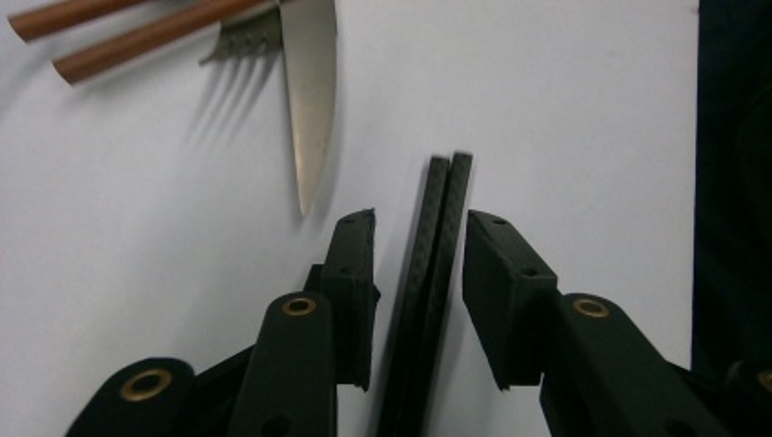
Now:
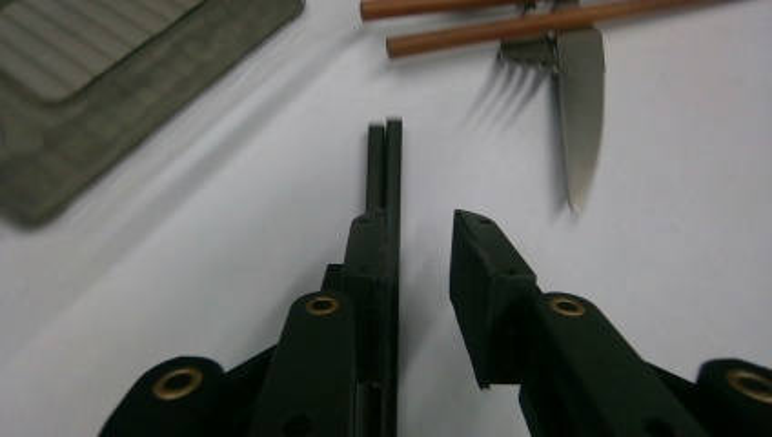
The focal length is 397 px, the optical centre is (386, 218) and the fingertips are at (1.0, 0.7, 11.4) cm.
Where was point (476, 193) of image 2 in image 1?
[212, 221]
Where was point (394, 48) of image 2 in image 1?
[64, 71]
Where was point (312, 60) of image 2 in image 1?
out of view
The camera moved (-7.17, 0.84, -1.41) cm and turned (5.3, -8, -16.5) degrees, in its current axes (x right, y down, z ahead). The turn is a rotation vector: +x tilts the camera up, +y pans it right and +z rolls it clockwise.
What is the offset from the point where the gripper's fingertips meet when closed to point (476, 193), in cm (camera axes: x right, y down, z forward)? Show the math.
Match in image 1: (212, 221)
Lens distortion: small
Corrected for the turn = (212, 221) rotated by (-5.3, 8, 16.5) degrees = (275, 217)
Parallax in x = 275 − 476 = -201 px
Pixels from centre = 275 − 386 = -111 px
Depth = (focal length × move right − pixels from centre × move ahead) / parallax = (397 × (-7.17) − (-111) × (-1.41)) / (-201) = (-2846.49 − 156.51) / (-201) = -3003 / (-201) = 14.9 cm
Right of the camera = (x − centre x) × depth / focal length = (476 − 386) × 14.9 / 397 = 3.4 cm
Down from the camera = (y − centre y) × depth / focal length = (193 − 218) × 14.9 / 397 = -0.9 cm
From the fingertips = (right, down, depth) − fingertips = (3.4, -0.9, 14.9) − (1.0, 0.7, 11.4) = (2.4, -1.6, 3.5) cm
Between the fingers? no
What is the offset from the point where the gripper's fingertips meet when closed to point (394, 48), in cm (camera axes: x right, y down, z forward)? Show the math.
Match in image 1: (64, 71)
Lens distortion: small
Corrected for the turn = (64, 71) rotated by (-5.3, 8, 16.5) degrees = (197, 55)
Parallax in x = 197 − 394 = -197 px
Pixels from centre = 197 − 386 = -189 px
Depth = (focal length × move right − pixels from centre × move ahead) / parallax = (397 × (-7.17) − (-189) × (-1.41)) / (-197) = (-2846.49 − 266.49) / (-197) = -3112.98 / (-197) = 15.8 cm
Right of the camera = (x − centre x) × depth / focal length = (394 − 386) × 15.8 / 397 = 0.3 cm
Down from the camera = (y − centre y) × depth / focal length = (48 − 218) × 15.8 / 397 = -6.8 cm
From the fingertips = (right, down, depth) − fingertips = (0.3, -6.8, 15.8) − (1.0, 0.7, 11.4) = (-0.7, -7.5, 4.4) cm
Between the fingers? no
